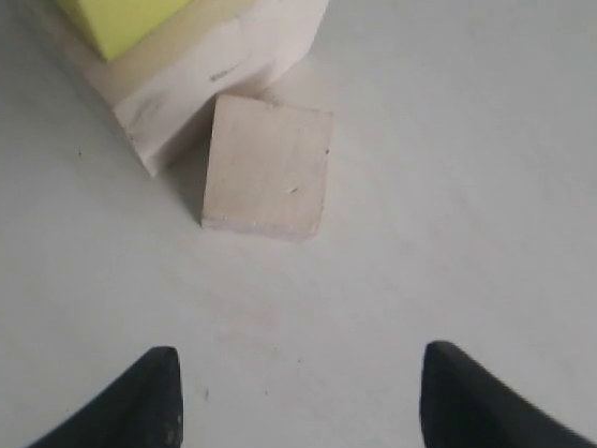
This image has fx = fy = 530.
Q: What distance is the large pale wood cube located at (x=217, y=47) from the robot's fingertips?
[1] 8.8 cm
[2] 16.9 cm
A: 1
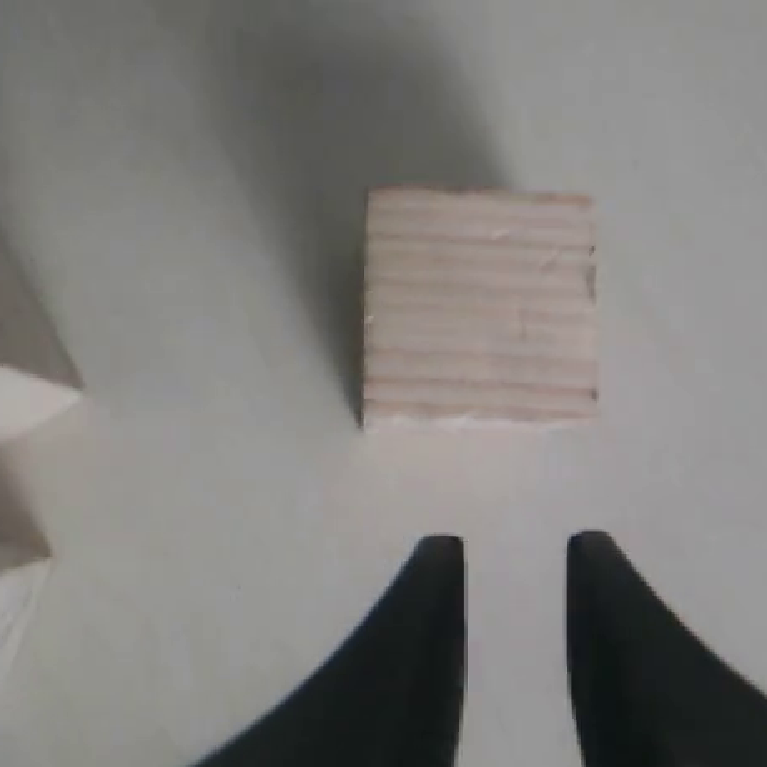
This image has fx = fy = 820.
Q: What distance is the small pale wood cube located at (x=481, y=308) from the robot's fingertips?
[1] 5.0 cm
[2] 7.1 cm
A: 2
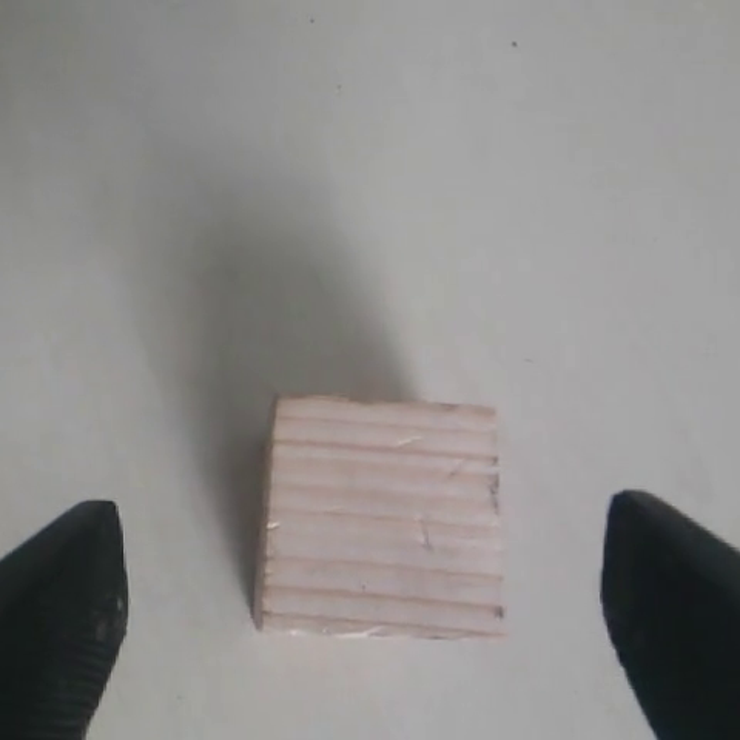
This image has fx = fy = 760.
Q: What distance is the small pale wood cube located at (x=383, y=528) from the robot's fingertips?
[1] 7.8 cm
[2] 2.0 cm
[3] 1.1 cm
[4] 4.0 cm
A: 4
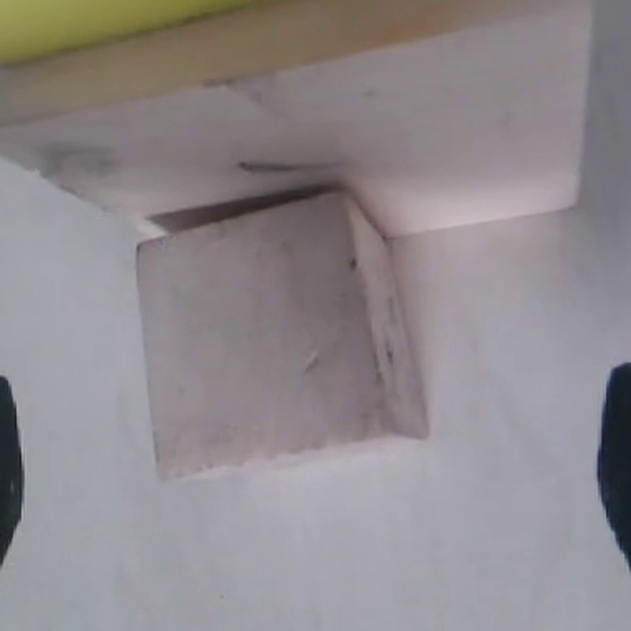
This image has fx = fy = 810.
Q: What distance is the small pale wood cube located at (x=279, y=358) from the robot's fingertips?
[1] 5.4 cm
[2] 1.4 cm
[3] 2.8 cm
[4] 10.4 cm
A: 2
